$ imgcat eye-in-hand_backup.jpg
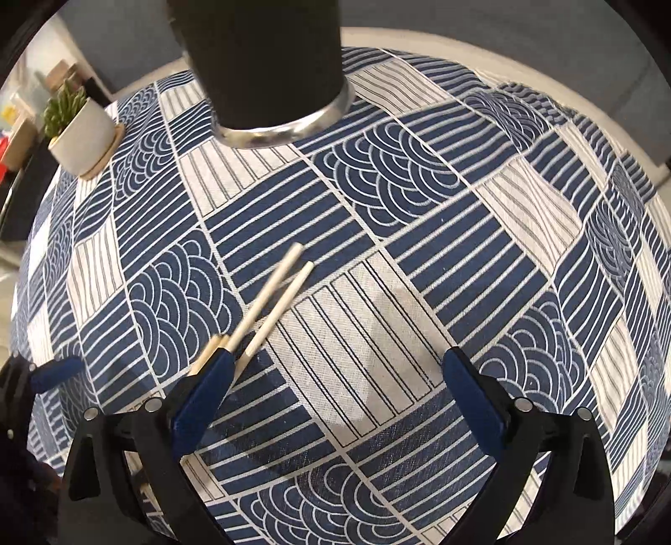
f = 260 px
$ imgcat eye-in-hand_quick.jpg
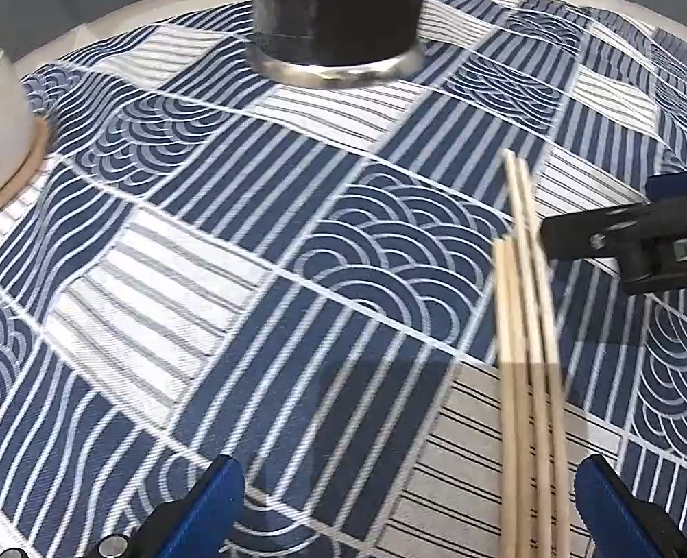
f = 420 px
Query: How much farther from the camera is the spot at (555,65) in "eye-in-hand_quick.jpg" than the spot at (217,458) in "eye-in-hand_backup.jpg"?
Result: 0.166 m
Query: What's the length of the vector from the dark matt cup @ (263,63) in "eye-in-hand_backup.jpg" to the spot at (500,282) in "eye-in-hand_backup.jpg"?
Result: approx. 0.175 m
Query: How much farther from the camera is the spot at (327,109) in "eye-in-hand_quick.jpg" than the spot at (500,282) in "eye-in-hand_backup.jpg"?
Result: 0.092 m
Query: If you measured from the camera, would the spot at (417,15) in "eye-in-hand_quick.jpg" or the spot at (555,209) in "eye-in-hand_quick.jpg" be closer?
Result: the spot at (555,209) in "eye-in-hand_quick.jpg"
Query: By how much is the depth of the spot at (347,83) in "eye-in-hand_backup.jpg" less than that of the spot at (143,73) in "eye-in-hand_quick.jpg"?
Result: 0.077 m
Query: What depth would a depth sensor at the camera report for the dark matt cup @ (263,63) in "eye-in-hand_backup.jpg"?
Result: approx. 0.099 m
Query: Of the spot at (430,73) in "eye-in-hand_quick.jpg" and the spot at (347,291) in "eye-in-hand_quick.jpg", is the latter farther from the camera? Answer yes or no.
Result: no
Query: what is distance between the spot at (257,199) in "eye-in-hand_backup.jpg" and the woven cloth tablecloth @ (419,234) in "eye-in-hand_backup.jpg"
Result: approx. 0.093 m
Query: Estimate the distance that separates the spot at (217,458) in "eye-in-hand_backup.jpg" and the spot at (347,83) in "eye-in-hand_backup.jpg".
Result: approx. 0.265 m
